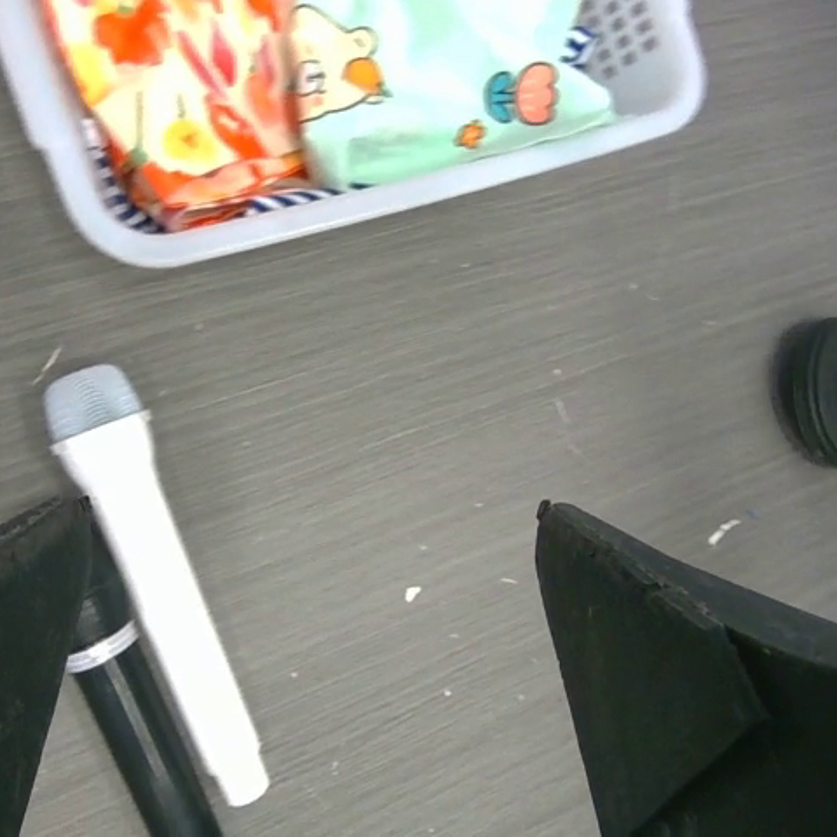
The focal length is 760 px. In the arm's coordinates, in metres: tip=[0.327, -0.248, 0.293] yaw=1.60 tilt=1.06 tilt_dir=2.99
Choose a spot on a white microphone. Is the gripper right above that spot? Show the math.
White microphone: pixel (95, 410)
Spot straight below the gripper: (171, 529)
Error right in the picture ~ -0.039 m
Error up in the picture ~ 0.055 m
Picture right, in the arm's axes = (cos(yaw), sin(yaw)) = (cos(1.60), sin(1.60)) = (-0.029, 1.000)
Picture up, in the arm's axes = (-sin(yaw), cos(yaw)) = (-1.000, -0.029)
Move = error right * picture right + error up * picture up = -0.039 * (-0.029, 1.000) + 0.055 * (-1.000, -0.029) = (-0.054, -0.041) m
Goal = tip + move = (0.327, -0.248) + (-0.054, -0.041) = (0.273, -0.289) m
Length of the move = sqrt((-0.054)**2 + (-0.041)**2) = 0.068 m
Lined up (within 0.02 m)? 0.068 >= 0.02, so no
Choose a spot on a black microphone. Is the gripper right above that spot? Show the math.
Black microphone: pixel (110, 672)
Spot straight below the gripper: (171, 529)
Error right in the picture ~ -0.027 m
Error up in the picture ~ -0.068 m
Picture right, in the arm's axes = (cos(yaw), sin(yaw)) = (cos(1.60), sin(1.60)) = (-0.029, 1.000)
Picture up, in the arm's axes = (-sin(yaw), cos(yaw)) = (-1.000, -0.029)
Move = error right * picture right + error up * picture up = -0.027 * (-0.029, 1.000) + (-0.068) * (-1.000, -0.029) = (0.069, -0.025) m
Goal = tip + move = (0.327, -0.248) + (0.069, -0.025) = (0.396, -0.273) m
Length of the move = sqrt(0.069**2 + (-0.025)**2) = 0.073 m
Lined up (within 0.02 m)? 0.073 >= 0.02, so no
